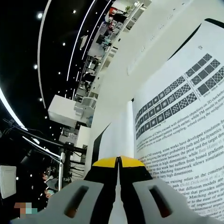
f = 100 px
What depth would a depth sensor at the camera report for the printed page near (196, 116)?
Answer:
The printed page near (196, 116) sits 53 millimetres from the camera.
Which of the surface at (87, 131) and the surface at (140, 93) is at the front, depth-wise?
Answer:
Looking at the surface at (87, 131) and the surface at (140, 93), the camera sits closer to the surface at (140, 93).
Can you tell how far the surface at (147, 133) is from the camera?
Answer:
From the look of it, the surface at (147, 133) is 101 millimetres from the camera.
